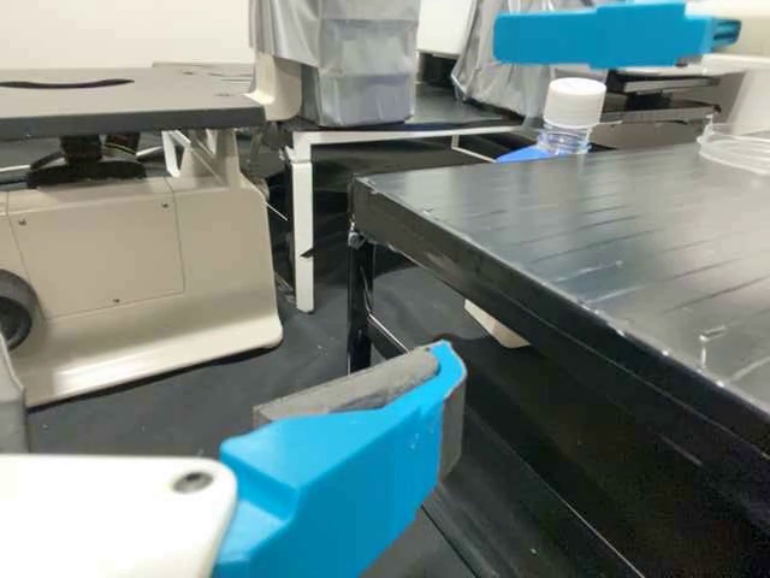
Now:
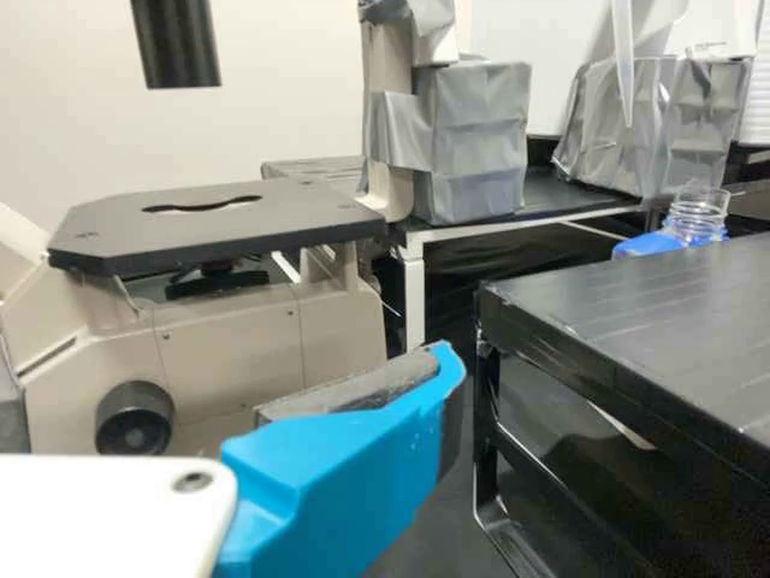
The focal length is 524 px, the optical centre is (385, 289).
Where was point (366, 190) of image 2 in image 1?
[254, 88]
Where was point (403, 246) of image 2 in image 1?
[290, 146]
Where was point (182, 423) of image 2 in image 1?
[47, 316]
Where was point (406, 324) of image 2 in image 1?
[293, 229]
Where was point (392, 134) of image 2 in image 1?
[277, 21]
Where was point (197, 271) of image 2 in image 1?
[62, 159]
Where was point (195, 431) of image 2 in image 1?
[62, 325]
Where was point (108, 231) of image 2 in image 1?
out of view
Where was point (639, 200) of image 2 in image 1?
[522, 119]
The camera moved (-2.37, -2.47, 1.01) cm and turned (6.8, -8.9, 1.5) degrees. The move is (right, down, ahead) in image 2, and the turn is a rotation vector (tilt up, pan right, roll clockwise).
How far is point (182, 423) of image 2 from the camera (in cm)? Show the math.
In image 1: (47, 316)
Lens distortion: small
With the camera's turn undone = (47, 316) rotated by (-6.8, 8.9, -1.5) degrees = (151, 382)
Disparity in y = 382 − 423 = -41 px
Pixels from centre = 382 − 289 = 93 px
Depth = (focal length × move down − pixels from centre × move ahead) / disparity = (524 × (-2.47) − 93 × 1.01) / (-41) = (-1294.28 − 93.93) / (-41) = -1388.21 / (-41) = 33.9 cm
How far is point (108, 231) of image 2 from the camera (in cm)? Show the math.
In image 1: out of view, so can't triangulate
Depth ≈ 31.6 cm
